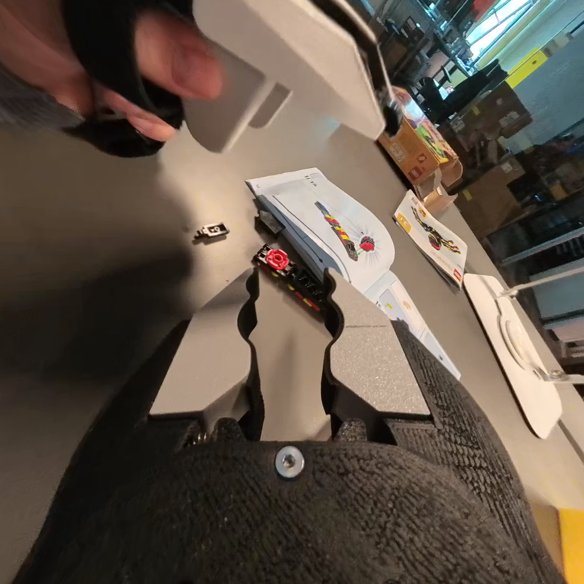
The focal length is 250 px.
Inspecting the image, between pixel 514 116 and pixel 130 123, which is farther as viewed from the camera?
pixel 514 116

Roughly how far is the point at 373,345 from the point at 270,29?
9.6cm

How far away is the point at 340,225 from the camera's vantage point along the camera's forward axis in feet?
0.68

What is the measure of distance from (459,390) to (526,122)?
435.1 centimetres

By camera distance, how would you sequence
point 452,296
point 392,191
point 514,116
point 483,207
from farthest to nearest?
point 514,116
point 483,207
point 392,191
point 452,296

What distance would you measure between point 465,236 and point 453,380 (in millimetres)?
495

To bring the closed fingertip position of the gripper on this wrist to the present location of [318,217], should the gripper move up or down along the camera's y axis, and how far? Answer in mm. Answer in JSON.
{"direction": "up", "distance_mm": 48}

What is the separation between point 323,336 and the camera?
0.18 metres

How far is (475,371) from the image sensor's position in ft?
0.93

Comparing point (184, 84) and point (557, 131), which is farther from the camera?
point (557, 131)

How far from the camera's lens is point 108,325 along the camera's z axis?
0.11 meters

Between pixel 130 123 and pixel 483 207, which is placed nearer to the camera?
pixel 130 123

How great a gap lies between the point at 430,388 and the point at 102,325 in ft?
0.44

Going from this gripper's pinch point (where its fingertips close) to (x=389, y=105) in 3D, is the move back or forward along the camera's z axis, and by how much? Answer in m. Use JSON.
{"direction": "back", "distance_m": 0.067}

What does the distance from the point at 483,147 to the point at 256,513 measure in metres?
2.96

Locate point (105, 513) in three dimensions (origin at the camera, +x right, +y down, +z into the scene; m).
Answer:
(-0.033, 0.039, 0.044)

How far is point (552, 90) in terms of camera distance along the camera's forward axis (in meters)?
3.66

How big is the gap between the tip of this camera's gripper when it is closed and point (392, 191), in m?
0.28

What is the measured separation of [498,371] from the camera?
0.31 metres

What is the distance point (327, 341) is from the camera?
0.595 ft

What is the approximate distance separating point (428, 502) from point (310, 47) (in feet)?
0.37

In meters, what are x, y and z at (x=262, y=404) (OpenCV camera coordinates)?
(-0.017, 0.063, 0.138)

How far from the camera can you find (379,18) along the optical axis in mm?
2882

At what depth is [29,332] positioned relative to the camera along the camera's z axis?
0.324 feet

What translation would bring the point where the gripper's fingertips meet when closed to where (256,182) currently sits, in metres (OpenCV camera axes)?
(-0.029, -0.077, 0.050)

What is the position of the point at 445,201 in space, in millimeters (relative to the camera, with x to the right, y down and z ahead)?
(268, -157, 426)

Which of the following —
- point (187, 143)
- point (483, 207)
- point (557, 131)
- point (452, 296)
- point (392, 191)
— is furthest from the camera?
point (557, 131)
